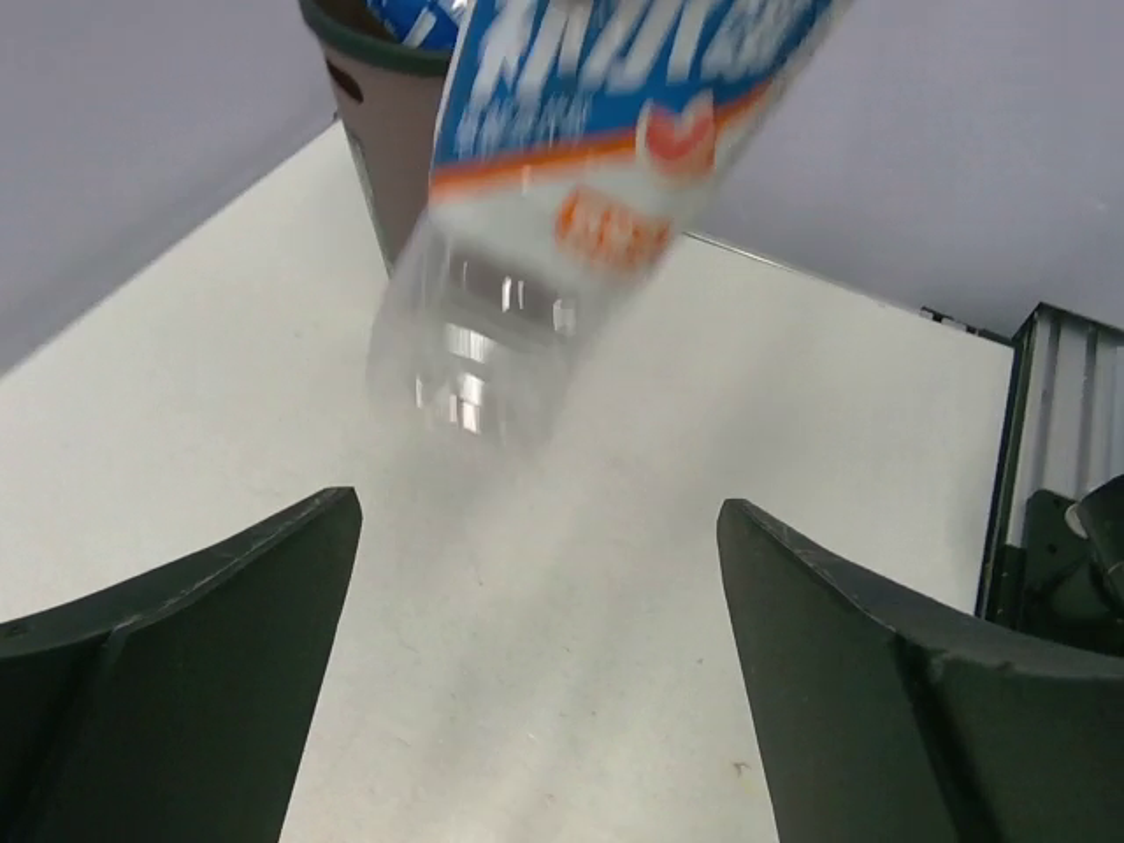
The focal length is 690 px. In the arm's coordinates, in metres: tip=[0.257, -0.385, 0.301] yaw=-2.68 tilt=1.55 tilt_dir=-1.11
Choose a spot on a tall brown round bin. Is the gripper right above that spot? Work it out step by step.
Tall brown round bin: pixel (389, 83)
Where the gripper would land: (525, 783)
Error right in the picture ≈ -0.084 m
Error up in the picture ≈ 0.278 m
Picture right, in the arm's axes = (cos(yaw), sin(yaw)) = (cos(-2.68), sin(-2.68)) = (-0.895, -0.445)
Picture up, in the arm's axes = (-sin(yaw), cos(yaw)) = (0.445, -0.895)
Move = error right × picture right + error up × picture up = -0.084 × (-0.895, -0.445) + 0.278 × (0.445, -0.895) = (0.199, -0.211) m
Goal = tip + move = (0.257, -0.385) + (0.199, -0.211) = (0.456, -0.596) m
Length of the move = √(0.199² + (-0.211)²) = 0.290 m
Lined up (within 0.02 m)? 0.290 ≥ 0.02, so no
